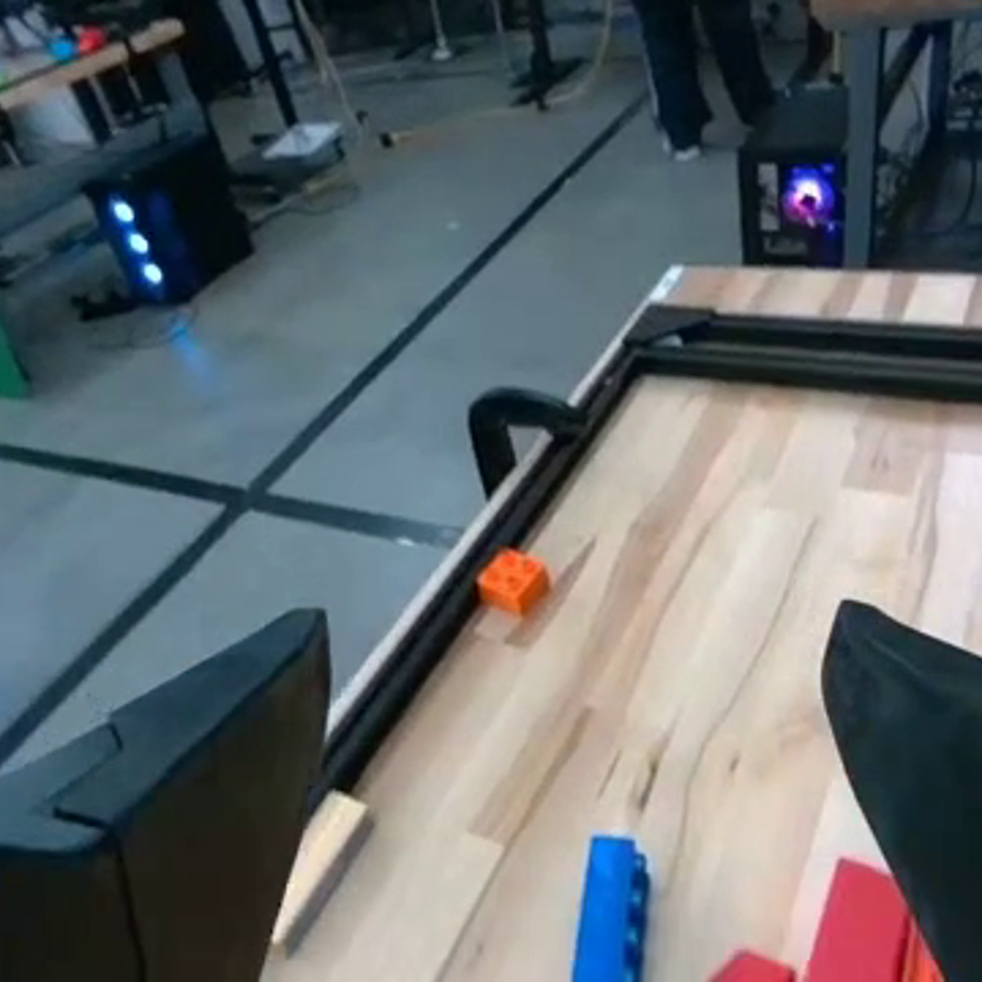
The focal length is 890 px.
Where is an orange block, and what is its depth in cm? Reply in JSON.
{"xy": [516, 576], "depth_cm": 55.0}
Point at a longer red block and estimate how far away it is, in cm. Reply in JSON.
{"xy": [860, 936], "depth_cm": 33.7}
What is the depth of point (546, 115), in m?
4.563
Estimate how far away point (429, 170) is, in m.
4.261
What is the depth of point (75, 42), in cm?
319.3
